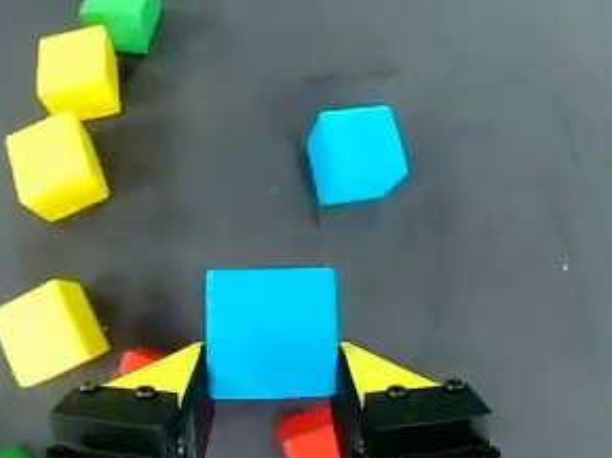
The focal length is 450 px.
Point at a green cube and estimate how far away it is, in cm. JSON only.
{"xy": [121, 1], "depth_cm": 17.5}
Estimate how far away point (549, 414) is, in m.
0.170
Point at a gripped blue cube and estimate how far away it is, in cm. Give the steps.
Pixel: (271, 319)
Edge pixels: (205, 333), (336, 333)
Size in the image = 336 - 205 = 131 px
Actual size: about 2.9 cm
Depth = focal length * actual size / size in the image = 450 * 2.9 / 131 = 10.0 cm
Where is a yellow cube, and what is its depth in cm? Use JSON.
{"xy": [47, 328], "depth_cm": 13.1}
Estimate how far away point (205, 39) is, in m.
0.207
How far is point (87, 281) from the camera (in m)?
0.166
